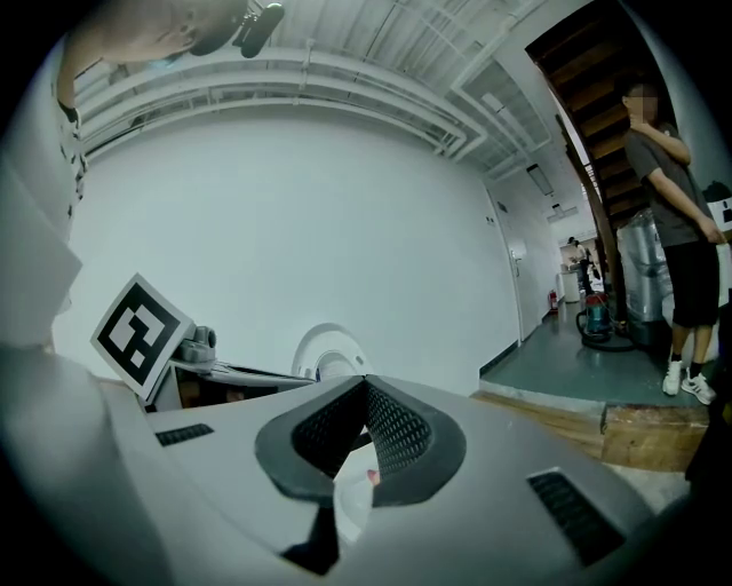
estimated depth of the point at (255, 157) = 32.2 in
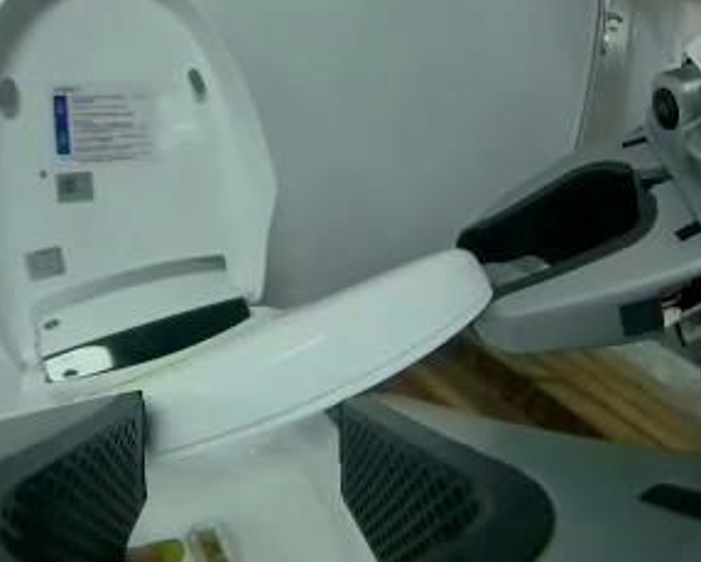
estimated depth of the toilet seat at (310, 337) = 4.2 in
